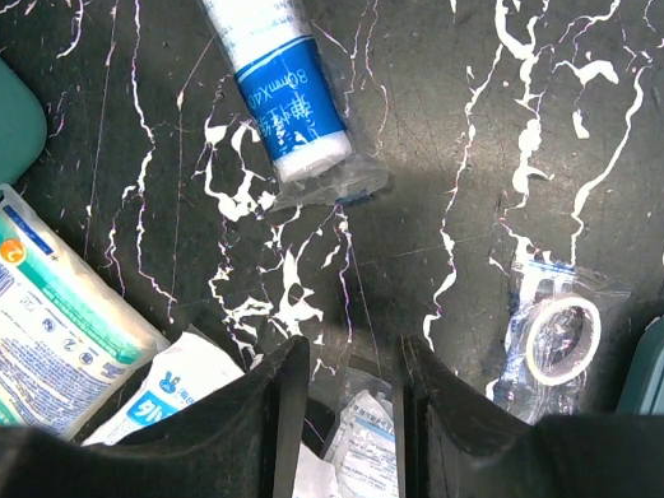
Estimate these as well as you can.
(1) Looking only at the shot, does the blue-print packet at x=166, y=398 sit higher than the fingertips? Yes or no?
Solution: No.
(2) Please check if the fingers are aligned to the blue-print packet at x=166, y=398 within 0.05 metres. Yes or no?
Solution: No.
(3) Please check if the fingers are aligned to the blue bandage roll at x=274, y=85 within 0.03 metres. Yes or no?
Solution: No.
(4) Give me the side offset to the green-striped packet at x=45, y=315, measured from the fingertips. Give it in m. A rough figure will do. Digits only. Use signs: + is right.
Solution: -0.13
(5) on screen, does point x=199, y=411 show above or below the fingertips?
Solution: Below.
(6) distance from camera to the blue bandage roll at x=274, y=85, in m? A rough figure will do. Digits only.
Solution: 0.17
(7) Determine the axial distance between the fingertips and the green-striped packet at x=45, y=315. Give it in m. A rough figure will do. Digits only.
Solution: 0.04
